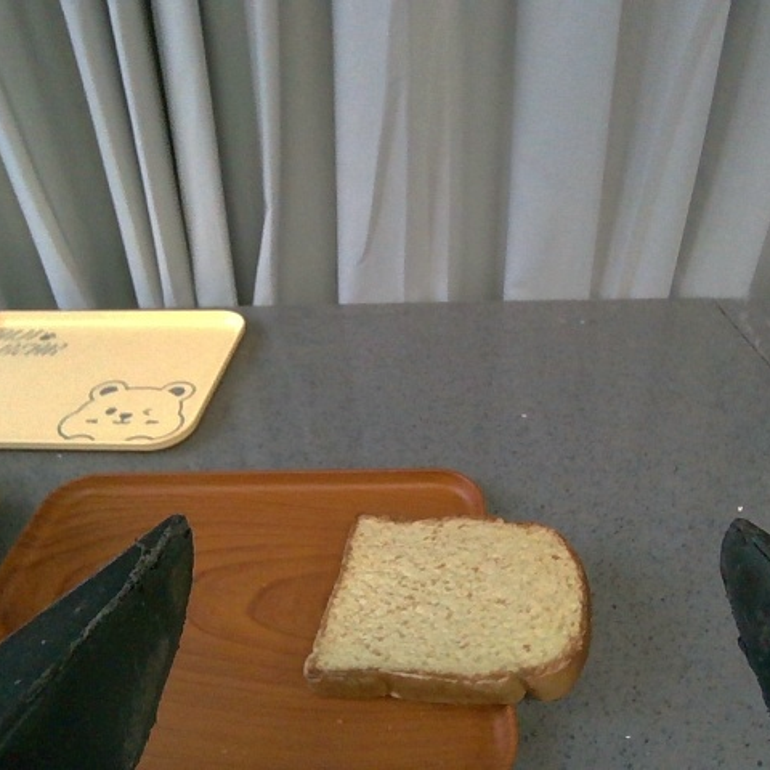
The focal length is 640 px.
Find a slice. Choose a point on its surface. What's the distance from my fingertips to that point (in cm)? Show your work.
Where the fingertips would meet: at (455, 536), depth: about 10.0 cm
Slice: at (453, 607), depth: about 35.0 cm
Forward = object depth - fingertip depth = 35.0 - 10.0 = 25.0 cm
Right of the fingertips: about 1.8 cm
Down from the fingertips: about 9.5 cm
Straight-line distance = sqrt(forward^2 + right^2 + down^2) = sqrt(25.0^2 + 1.8^2 + 9.5^2) = 26.8 cm
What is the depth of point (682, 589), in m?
0.388
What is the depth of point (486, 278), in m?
0.714
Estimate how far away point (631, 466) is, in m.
0.484
